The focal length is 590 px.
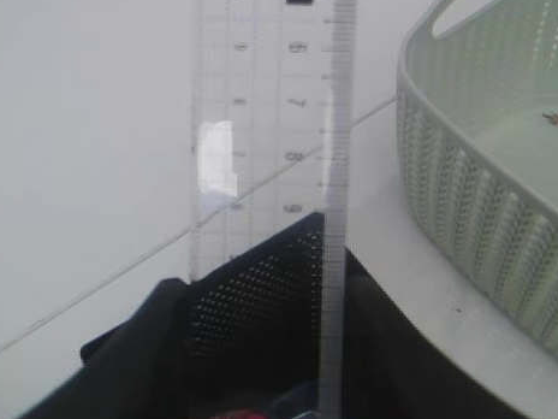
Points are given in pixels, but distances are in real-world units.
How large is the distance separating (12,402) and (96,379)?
192 millimetres

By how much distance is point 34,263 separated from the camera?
0.931 ft

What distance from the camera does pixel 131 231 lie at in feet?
0.96

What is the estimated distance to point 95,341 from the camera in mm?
147

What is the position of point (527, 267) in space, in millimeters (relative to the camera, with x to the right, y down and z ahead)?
(85, 20, 211)

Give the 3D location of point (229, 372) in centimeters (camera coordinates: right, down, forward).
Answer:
(-1.0, 3.3, 12.4)

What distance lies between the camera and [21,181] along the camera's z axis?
1.027 feet

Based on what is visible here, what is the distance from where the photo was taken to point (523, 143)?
0.31m

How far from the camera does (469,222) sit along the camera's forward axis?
0.23 m

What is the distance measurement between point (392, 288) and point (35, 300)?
6.39 inches

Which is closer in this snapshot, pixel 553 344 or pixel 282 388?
pixel 282 388

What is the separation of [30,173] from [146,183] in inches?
2.55

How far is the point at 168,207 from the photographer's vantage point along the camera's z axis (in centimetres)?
30.0

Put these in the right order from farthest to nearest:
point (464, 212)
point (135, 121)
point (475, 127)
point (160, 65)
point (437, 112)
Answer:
1. point (160, 65)
2. point (135, 121)
3. point (475, 127)
4. point (464, 212)
5. point (437, 112)

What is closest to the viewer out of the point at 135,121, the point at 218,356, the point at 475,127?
the point at 218,356

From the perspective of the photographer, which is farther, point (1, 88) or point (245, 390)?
point (1, 88)

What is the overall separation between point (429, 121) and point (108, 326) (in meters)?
0.16

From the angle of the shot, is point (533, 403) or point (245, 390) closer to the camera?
point (245, 390)

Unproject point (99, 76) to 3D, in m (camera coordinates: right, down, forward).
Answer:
(-0.111, -0.082, 0.359)

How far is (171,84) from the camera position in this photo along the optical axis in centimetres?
35.2

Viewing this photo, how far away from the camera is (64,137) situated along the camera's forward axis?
1.083 ft

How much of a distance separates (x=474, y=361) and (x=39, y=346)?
184mm

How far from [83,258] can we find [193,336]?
18.1cm
